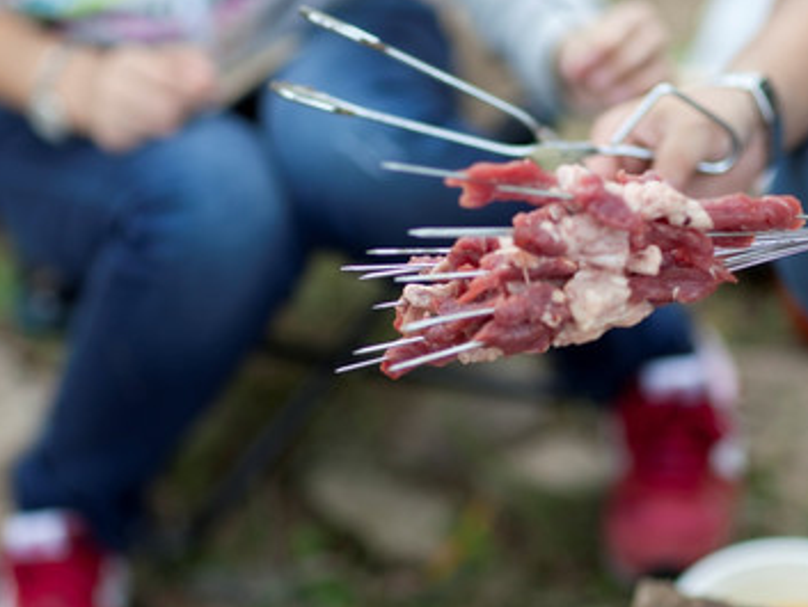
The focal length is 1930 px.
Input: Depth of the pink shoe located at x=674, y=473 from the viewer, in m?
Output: Approx. 1.350 m
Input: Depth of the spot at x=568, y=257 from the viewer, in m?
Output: Approx. 0.885 m
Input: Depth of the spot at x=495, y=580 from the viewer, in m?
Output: Approx. 1.360 m
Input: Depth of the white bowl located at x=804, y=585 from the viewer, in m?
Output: Approx. 1.199 m
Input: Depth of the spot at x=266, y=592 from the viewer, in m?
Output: Approx. 1.361 m
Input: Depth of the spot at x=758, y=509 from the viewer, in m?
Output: Approx. 1.403 m
